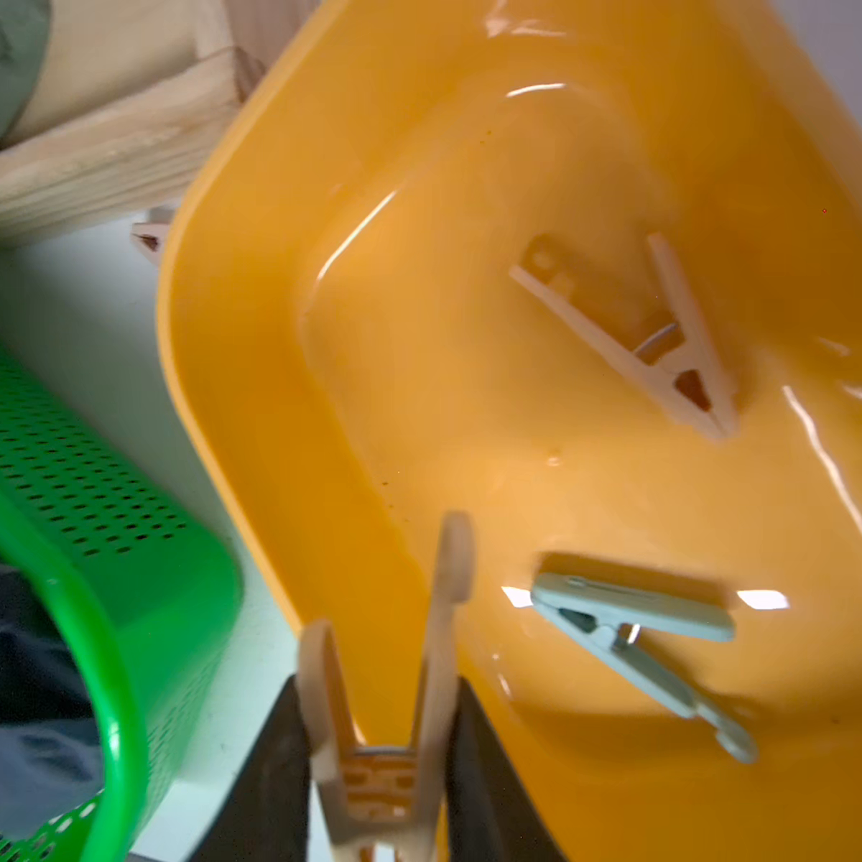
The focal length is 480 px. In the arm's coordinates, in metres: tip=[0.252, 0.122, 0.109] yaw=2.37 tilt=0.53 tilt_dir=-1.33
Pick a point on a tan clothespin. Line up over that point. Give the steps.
Tan clothespin: at (378, 785)
Spot straight below the gripper: (378, 704)
Offset right in the image ≈ 0.009 m
Offset up in the image ≈ 0.001 m
Image right, in the arm's axes = (cos(yaw), sin(yaw)) = (cos(2.37), sin(2.37)) = (-0.717, 0.697)
Image up, in the arm's axes = (-sin(yaw), cos(yaw)) = (-0.697, -0.717)
Move = offset right · image right + offset up · image up = 0.009 · (-0.717, 0.697) + 0.001 · (-0.697, -0.717) = (-0.007, 0.006) m
Target = tip + move = (0.252, 0.122) + (-0.007, 0.006) = (0.245, 0.128) m
Length of the move = √((-0.007)² + 0.006²) = 0.009 m
Lined up already (within 0.02 m)? 0.009 < 0.02, so yes
